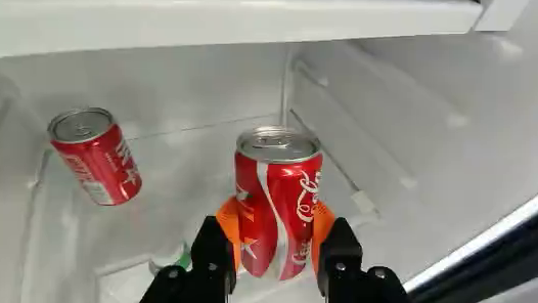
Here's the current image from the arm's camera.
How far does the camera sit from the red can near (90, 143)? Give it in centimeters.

22.2 cm.

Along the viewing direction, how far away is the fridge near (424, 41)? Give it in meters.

0.217 m.

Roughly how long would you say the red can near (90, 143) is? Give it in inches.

4.2 in.

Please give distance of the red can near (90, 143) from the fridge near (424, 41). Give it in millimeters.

317 mm.

